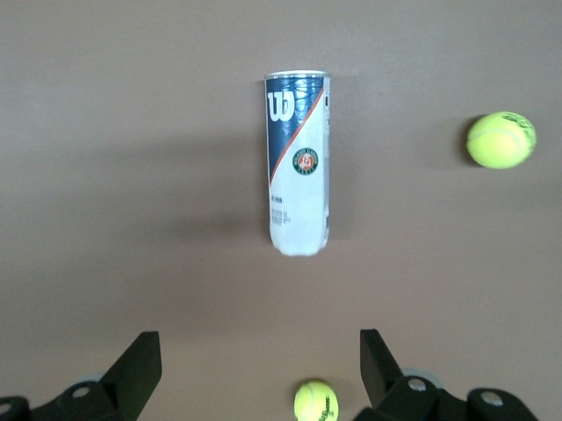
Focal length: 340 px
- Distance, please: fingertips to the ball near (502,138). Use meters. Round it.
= 0.36
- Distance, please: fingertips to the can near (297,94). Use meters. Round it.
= 0.27
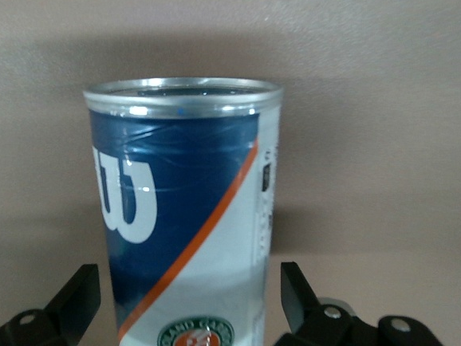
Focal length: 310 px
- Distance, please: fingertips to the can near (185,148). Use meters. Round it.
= 0.09
